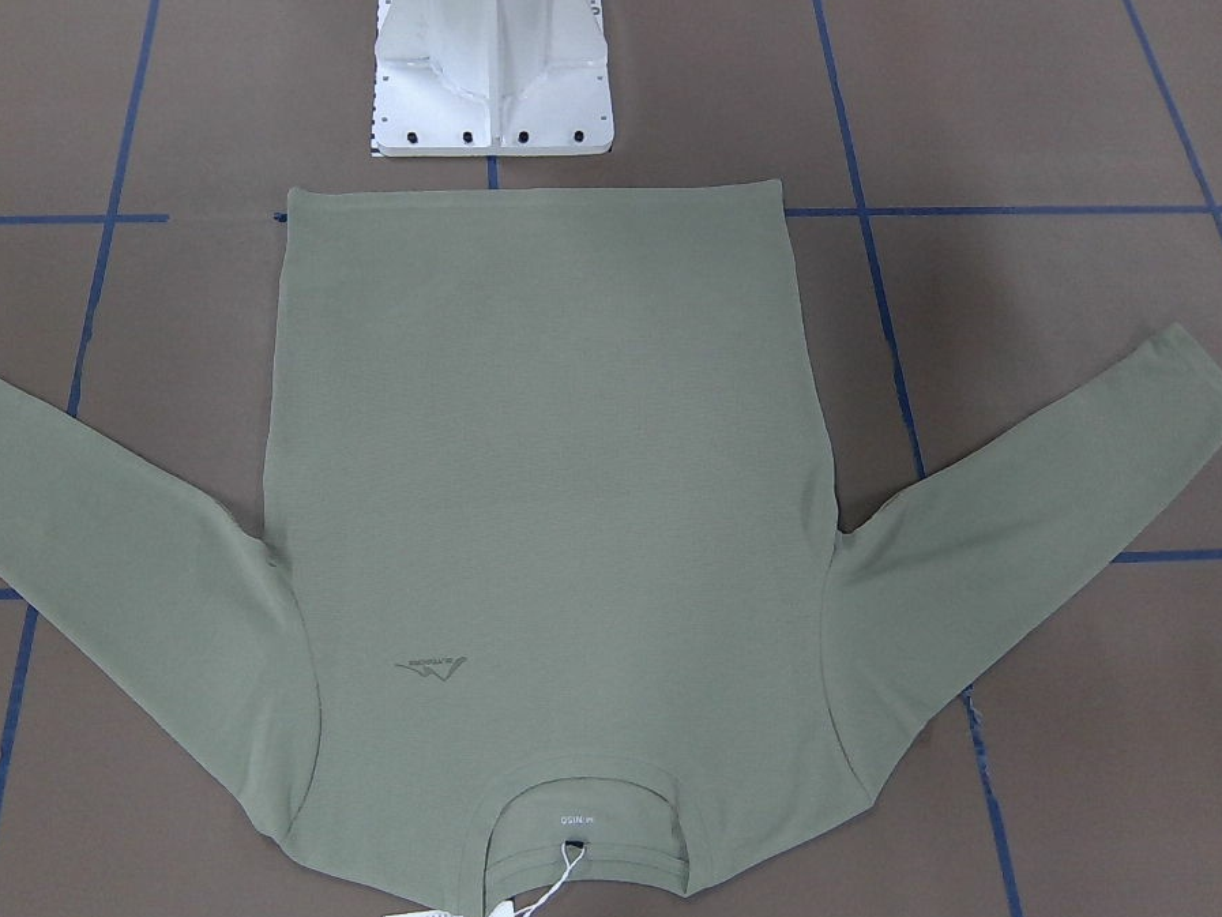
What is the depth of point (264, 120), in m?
1.036
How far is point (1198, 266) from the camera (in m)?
1.015
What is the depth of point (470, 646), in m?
0.807
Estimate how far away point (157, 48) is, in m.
1.073
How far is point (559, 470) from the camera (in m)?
0.876
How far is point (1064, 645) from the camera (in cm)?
82.8
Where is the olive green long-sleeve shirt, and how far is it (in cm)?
(551, 504), 86.0 cm
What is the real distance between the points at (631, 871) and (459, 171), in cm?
71.3
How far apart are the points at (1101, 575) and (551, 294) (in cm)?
57.9
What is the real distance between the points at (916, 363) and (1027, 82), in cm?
43.7
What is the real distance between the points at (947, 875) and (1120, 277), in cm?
65.6
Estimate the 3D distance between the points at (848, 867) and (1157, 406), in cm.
55.4
